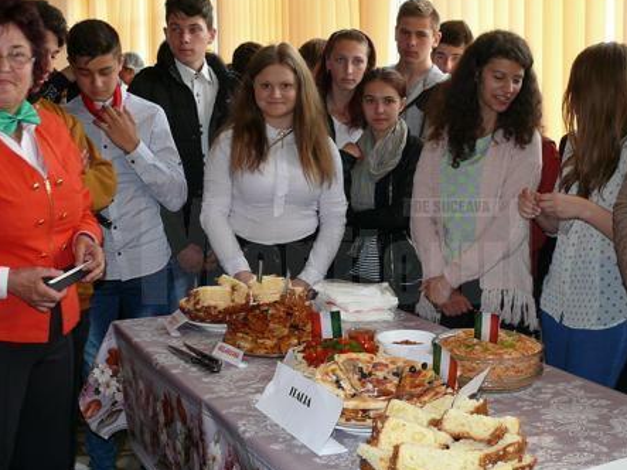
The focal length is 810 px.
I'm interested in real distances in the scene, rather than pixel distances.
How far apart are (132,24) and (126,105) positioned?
7.05 meters

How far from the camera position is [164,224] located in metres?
2.85

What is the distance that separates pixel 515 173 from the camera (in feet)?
7.64

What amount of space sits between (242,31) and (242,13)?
14cm

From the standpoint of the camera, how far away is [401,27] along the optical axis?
10.7ft

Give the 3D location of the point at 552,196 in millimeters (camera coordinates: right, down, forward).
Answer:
(630, -102, 2105)

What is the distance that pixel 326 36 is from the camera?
5.17 meters

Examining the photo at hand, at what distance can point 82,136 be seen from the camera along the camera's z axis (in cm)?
222

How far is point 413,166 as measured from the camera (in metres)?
2.68

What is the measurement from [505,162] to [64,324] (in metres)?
1.30

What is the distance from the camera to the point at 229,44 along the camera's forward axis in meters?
6.74

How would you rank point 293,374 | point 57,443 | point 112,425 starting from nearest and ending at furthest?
point 293,374 < point 57,443 < point 112,425

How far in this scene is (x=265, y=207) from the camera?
8.10 ft

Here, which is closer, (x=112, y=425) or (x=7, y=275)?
(x=7, y=275)

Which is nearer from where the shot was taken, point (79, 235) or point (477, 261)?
point (79, 235)

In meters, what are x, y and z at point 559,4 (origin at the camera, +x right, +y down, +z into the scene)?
(1.05, -0.98, 3.42)

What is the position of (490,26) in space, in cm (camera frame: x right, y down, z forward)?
(83, -98, 378)

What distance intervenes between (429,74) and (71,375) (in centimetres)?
195

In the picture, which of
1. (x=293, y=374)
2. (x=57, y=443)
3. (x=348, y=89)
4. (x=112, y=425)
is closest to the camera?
(x=293, y=374)

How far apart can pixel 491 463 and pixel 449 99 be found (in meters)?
1.51

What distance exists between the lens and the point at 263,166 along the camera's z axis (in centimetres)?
244

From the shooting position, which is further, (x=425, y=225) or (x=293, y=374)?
(x=425, y=225)

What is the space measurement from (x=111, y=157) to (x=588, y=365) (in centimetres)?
156
